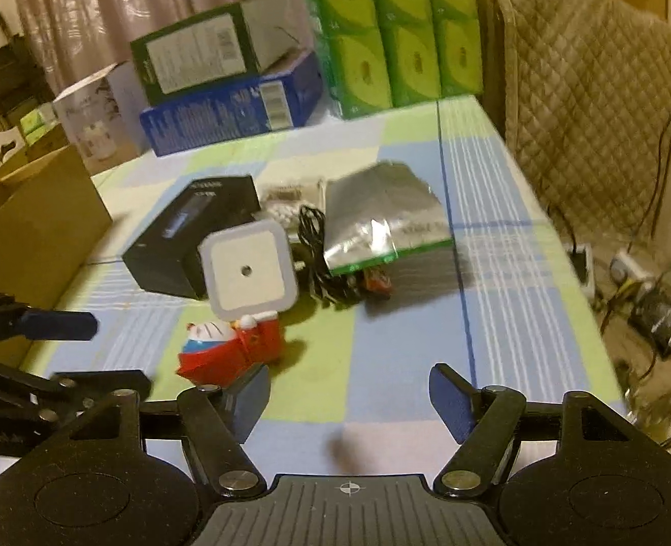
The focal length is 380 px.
The distance from the camera to the surface at (73, 118) is 547 mm.
Seen from the camera, the surface at (400, 146) lies at a depth of 443 mm.
The distance separating the surface at (361, 322) and the surface at (64, 358) is roughly 283 mm.
Comparing the surface at (104, 74) and the surface at (64, 358), the more distant object is the surface at (104, 74).
In camera coordinates, the surface at (661, 424) has a depth of 269 mm.
